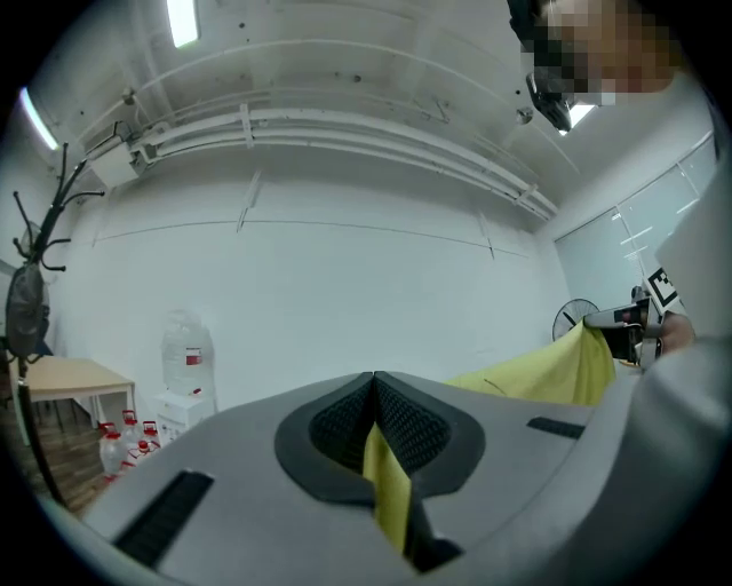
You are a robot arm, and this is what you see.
Question: Tell me how far into the scene the point at x=308, y=330 sits, measured from the camera. No need to be exact. Reply in plain English.
Answer: The z-distance from the camera to the point at x=308, y=330 is 1.1 m.

Question: From the camera, how far is the point at x=467, y=160? No need to be exact. Reply in plain English.
Answer: Looking through the camera, the point at x=467, y=160 is about 1.3 m away.

Question: Work out how far the point at x=308, y=330 is from the point at x=450, y=250. No need to be exact. Reply in plain English.
Answer: The vector from the point at x=308, y=330 to the point at x=450, y=250 has a length of 1.4 m.

Question: I'm wondering how far the point at x=261, y=263 is from the point at x=375, y=174. No need to be exact. Reply in plain English.
Answer: Between the point at x=375, y=174 and the point at x=261, y=263, the distance is 1.4 m.

Question: If you measured straight from the point at x=428, y=208 to the point at x=467, y=160 with a ruler, what would you get? No need to be exact. Reply in plain English.
Answer: The direct distance between the point at x=428, y=208 and the point at x=467, y=160 works out to 0.6 m.

Question: Please report the distance between the lens and the point at x=450, y=250. No need to be exact. Reply in plain English.
Answer: The distance between the lens and the point at x=450, y=250 is 1.5 m.

